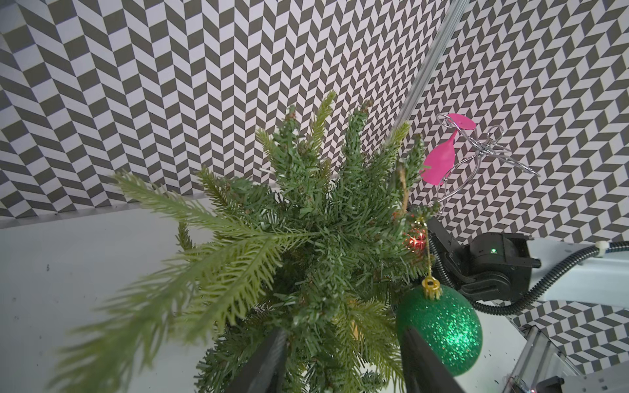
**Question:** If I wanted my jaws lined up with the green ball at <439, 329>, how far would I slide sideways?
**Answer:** Right: 73 millimeters

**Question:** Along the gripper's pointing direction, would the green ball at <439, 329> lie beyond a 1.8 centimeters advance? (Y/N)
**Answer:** Y

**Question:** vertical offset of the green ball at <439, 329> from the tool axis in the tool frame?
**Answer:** Down: 46 millimeters

